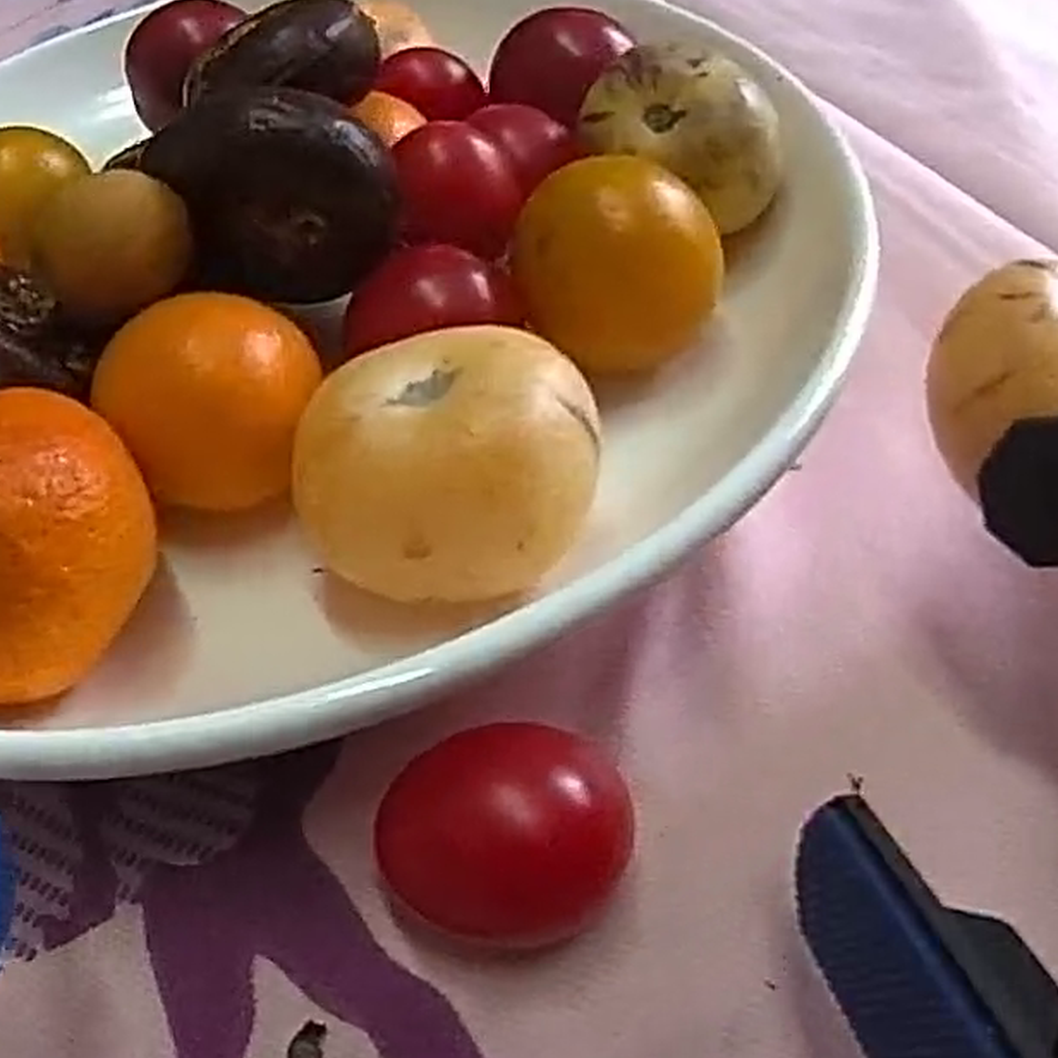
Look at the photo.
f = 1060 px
**Question:** Relative to the pale yellow streaked fruit at (1038, 378), is steering to the right a move toward or away from it?
**Answer:** toward

**Question:** Suppose a coordinate system puts the pale yellow streaked fruit at (1038, 378) at a higher x than the red tomato at (505, 833). Toward which image side, left or right, does x increase?
**Answer:** right

